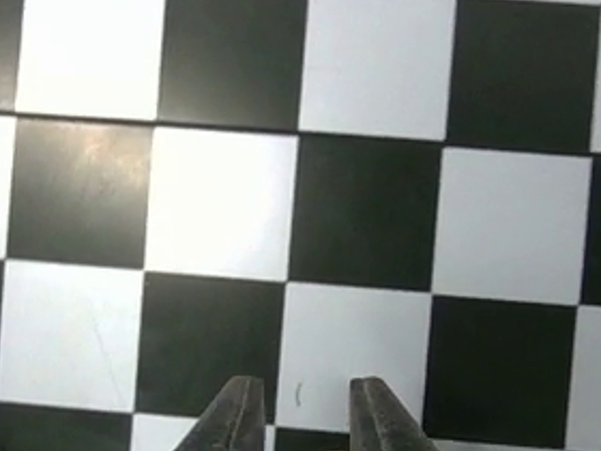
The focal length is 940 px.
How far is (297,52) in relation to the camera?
0.676 feet

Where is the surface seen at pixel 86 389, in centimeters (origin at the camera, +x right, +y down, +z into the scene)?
(-4.7, 3.6, 20.5)

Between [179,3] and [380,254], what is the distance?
0.231ft

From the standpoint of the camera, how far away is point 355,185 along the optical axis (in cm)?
20.3

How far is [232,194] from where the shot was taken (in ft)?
0.673

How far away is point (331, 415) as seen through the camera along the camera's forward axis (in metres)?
0.201

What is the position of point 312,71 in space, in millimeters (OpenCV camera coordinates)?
(3, -33, 206)

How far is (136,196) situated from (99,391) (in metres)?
0.044

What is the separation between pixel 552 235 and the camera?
7.86 inches

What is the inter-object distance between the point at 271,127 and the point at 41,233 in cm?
5.6

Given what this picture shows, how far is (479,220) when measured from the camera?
20.1 centimetres

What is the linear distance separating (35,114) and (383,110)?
0.251 feet

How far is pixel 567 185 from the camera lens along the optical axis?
0.657 feet

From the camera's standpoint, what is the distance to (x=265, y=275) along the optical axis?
204 millimetres

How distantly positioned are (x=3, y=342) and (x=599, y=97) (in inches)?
5.54

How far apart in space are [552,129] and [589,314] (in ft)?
0.132

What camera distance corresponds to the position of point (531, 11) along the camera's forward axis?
203 millimetres

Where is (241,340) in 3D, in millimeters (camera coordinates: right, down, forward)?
(-13, 25, 203)
